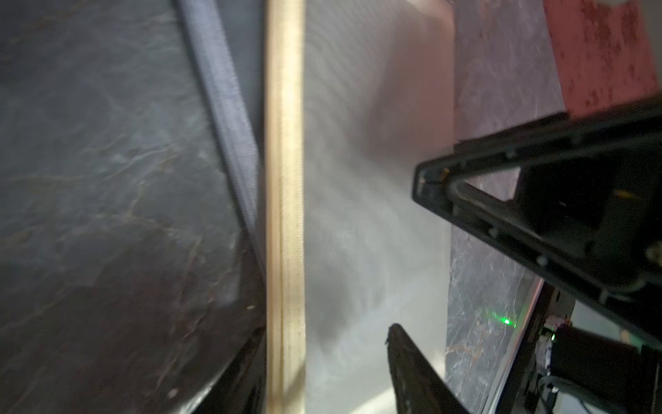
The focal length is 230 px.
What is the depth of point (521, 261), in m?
0.082
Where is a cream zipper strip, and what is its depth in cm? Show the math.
Location: (286, 215)
Endpoints: (266, 207), (303, 207)
Apparent size = 303 - 266 = 37 px
Physical size ≈ 1.6 cm
Distance from the camera = focal length * physical size / apparent size = 230 * 1.6 / 37 = 9.9 cm
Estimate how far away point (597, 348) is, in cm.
21.4
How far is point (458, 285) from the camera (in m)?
0.188
